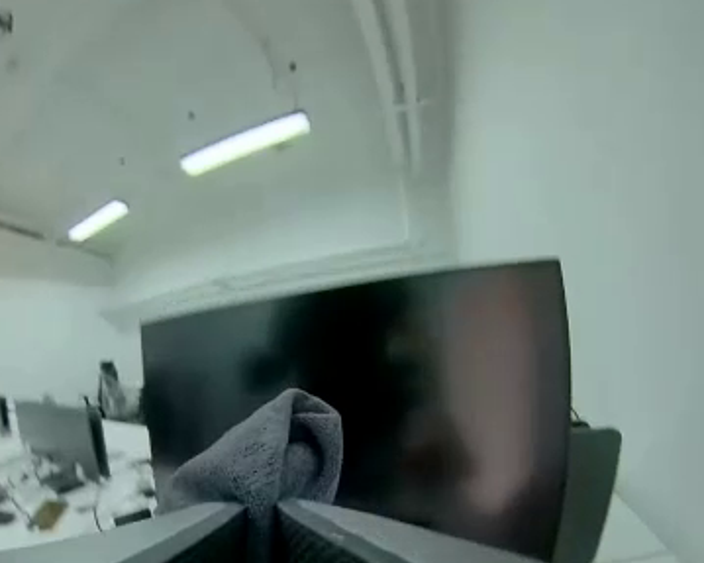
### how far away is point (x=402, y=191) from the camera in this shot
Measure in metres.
3.174

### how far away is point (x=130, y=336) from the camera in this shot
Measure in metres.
4.134

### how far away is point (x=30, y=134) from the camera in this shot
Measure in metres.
1.773

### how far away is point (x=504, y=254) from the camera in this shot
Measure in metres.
1.724

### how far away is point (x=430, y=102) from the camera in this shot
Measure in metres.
2.521

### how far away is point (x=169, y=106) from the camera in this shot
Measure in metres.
2.319

